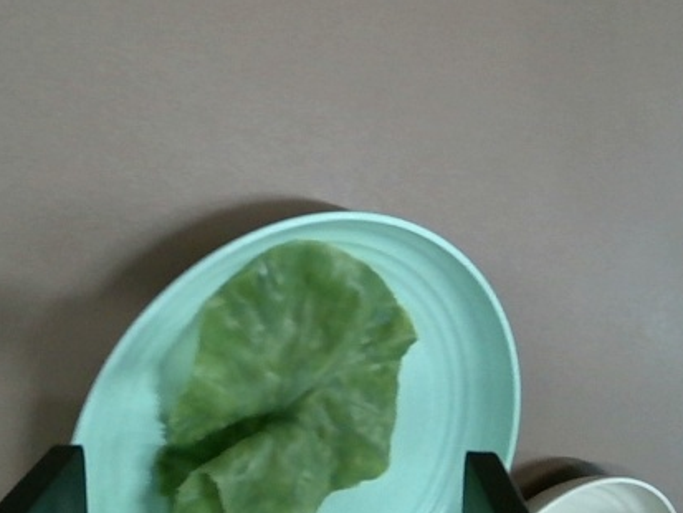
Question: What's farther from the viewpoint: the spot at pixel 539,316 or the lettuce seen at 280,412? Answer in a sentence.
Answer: Between the spot at pixel 539,316 and the lettuce seen at 280,412, the object deeper in the scene is the spot at pixel 539,316.

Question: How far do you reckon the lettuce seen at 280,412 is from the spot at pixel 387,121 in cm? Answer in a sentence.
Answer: The segment joining the lettuce seen at 280,412 and the spot at pixel 387,121 has a length of 12.9 centimetres.

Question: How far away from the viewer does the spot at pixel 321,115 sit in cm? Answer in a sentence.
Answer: The distance from the camera to the spot at pixel 321,115 is 25.4 centimetres.

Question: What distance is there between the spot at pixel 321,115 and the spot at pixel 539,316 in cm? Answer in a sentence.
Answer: Measured point to point, the spot at pixel 321,115 and the spot at pixel 539,316 are 17.4 centimetres apart.

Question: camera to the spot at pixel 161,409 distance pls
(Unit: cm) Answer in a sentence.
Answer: Along the camera's viewing axis, the spot at pixel 161,409 is 22.9 centimetres out.

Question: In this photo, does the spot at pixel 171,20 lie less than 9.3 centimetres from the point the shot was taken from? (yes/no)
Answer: No

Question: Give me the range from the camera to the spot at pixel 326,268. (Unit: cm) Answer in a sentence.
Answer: The distance from the camera to the spot at pixel 326,268 comes out to 24.7 centimetres.

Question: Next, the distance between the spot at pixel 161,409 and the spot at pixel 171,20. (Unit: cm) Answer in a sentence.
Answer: distance from the spot at pixel 161,409 to the spot at pixel 171,20 is roughly 13.7 centimetres

